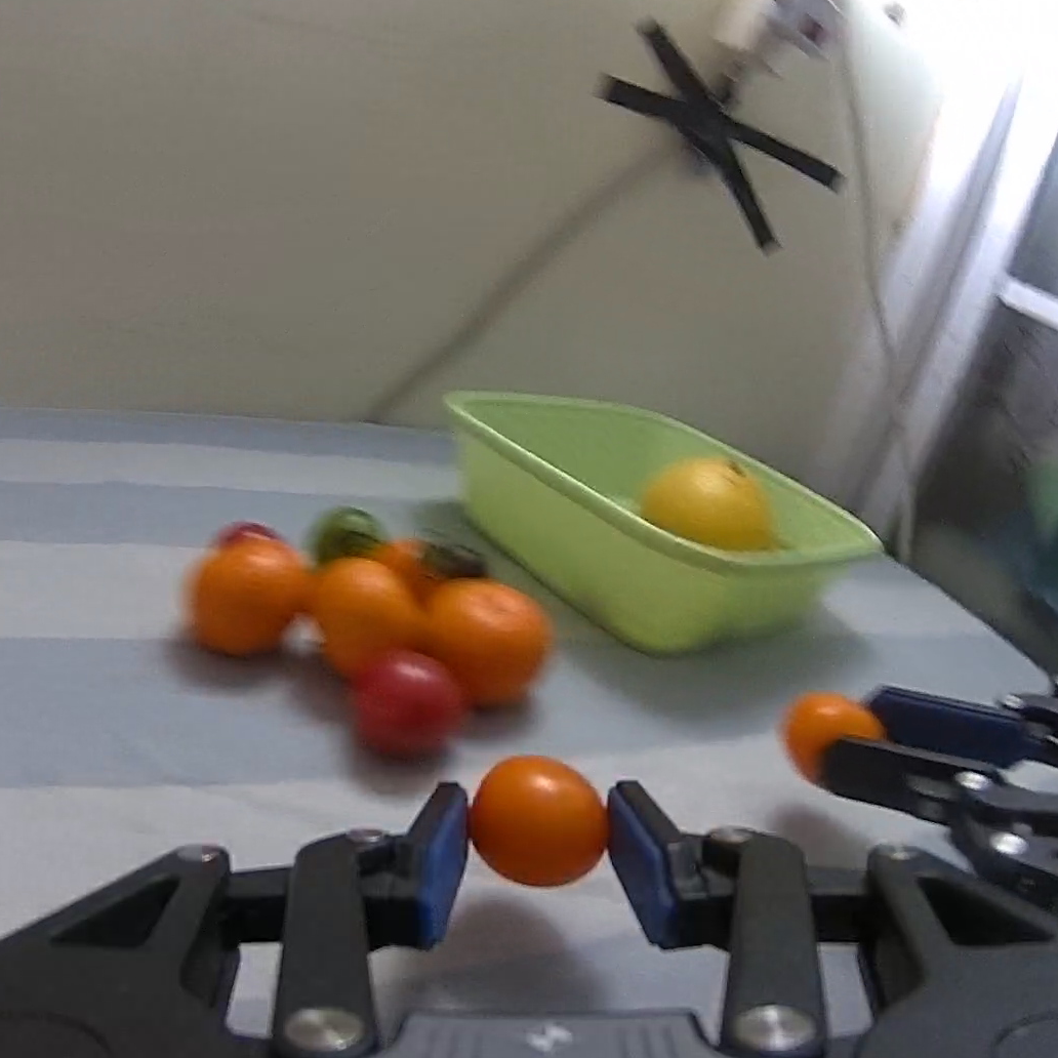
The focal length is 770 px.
shallower of the red tomato at (407, 698) and the light green basket at (556, 476)	The red tomato.
the red tomato at (407, 698) width, estimated	1.2 in.
